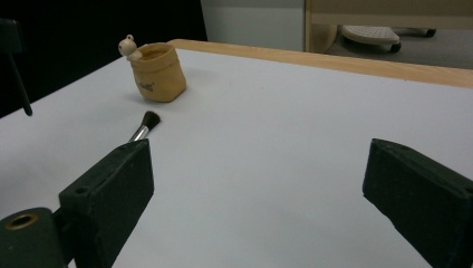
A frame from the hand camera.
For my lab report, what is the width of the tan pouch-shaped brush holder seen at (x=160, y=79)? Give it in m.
around 0.078 m
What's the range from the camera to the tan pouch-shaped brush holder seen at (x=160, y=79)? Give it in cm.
around 37.9 cm
